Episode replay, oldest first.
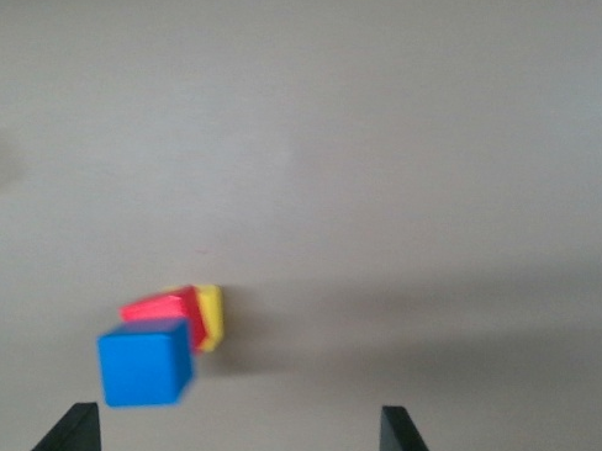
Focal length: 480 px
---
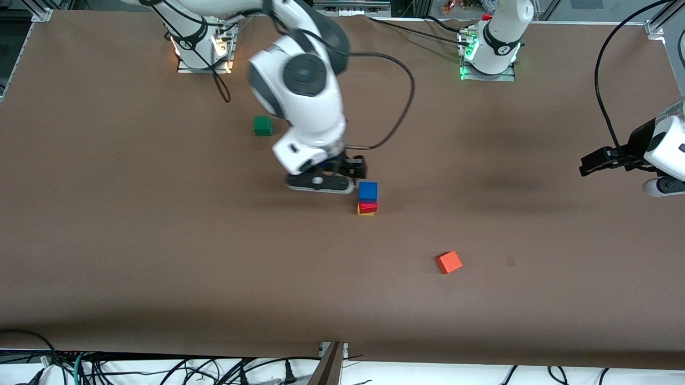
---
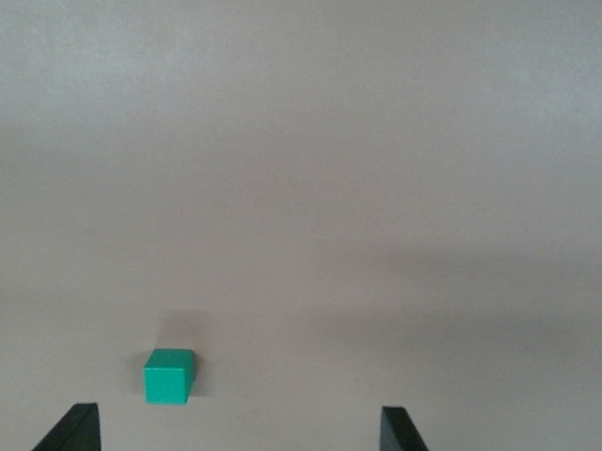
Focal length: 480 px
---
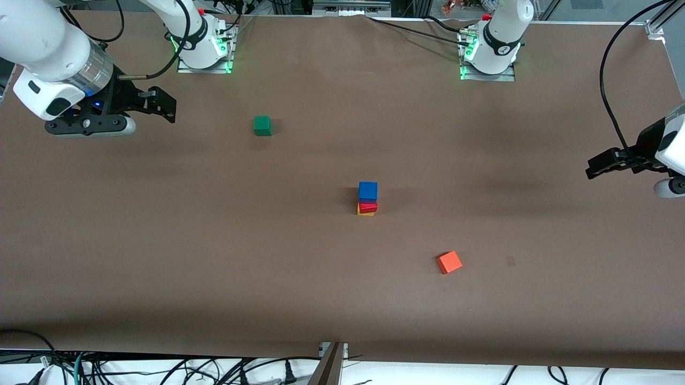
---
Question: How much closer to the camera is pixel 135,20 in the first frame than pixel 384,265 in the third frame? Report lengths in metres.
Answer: 0.138 m

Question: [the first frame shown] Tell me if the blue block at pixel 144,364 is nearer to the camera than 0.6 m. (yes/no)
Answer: Yes

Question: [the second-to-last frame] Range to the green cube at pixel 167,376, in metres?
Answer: Approx. 0.549 m

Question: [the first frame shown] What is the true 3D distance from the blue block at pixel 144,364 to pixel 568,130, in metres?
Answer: Approx. 0.397 m

